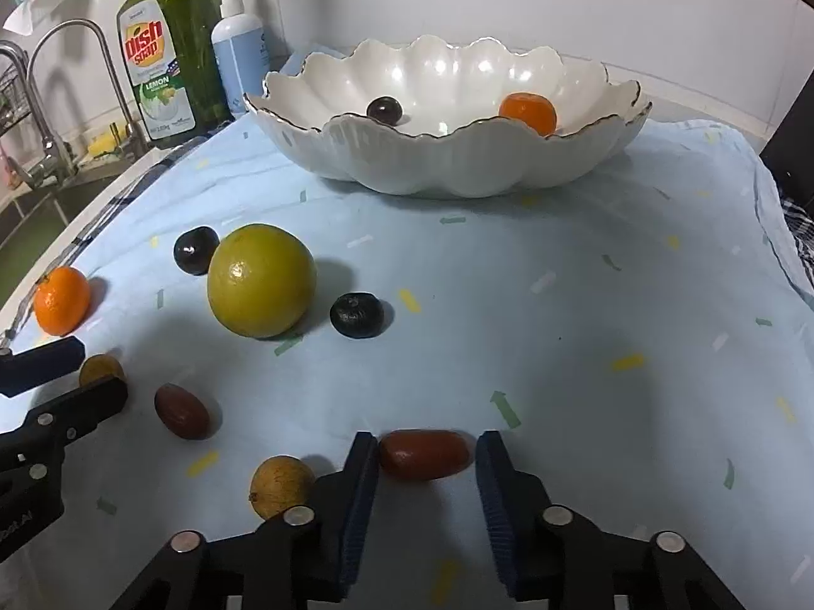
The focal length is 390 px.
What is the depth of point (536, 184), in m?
0.190
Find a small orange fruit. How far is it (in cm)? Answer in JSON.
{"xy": [527, 107], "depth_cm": 23.9}
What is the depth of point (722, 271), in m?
0.181
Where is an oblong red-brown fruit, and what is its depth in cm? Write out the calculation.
Location: (408, 454)
Endpoints: (424, 429), (424, 480)
Size in pixels = 480 − 429 = 51 px
True size ≈ 1.6 cm
Distance from the camera = focal length × true size ÷ size in pixels = 390 × 1.6 ÷ 51 = 12.2 cm
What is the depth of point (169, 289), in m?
0.185
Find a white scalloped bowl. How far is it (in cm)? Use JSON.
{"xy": [451, 146], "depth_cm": 15.3}
